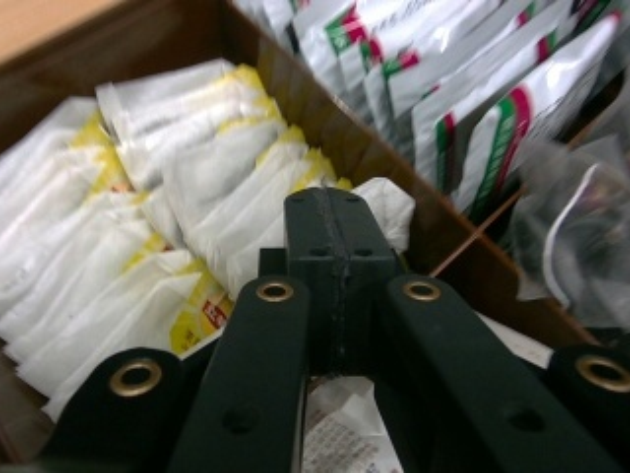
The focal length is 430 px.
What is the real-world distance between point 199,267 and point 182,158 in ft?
0.120

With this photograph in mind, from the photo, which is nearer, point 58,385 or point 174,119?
point 58,385

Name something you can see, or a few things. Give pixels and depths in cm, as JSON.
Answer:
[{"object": "sachets", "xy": [465, 89], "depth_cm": 13.1}]

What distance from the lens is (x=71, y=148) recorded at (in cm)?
14.1

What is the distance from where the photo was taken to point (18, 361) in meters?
0.116

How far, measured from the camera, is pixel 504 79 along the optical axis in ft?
0.447

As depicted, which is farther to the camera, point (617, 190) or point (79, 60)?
point (79, 60)

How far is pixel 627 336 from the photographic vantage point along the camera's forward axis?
11.4 cm

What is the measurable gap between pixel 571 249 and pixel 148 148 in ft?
0.439

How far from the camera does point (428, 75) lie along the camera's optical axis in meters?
0.130

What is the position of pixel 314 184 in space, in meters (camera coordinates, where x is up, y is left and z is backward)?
(0.019, 0.001, -0.153)

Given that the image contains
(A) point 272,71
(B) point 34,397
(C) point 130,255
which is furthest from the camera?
(A) point 272,71

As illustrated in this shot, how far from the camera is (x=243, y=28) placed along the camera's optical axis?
154mm

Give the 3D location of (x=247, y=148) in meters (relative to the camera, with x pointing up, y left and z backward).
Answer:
(0.031, 0.024, -0.149)

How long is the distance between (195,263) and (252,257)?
20 mm

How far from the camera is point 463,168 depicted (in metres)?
0.134

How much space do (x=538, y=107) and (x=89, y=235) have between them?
0.142 meters

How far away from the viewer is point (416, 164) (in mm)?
134
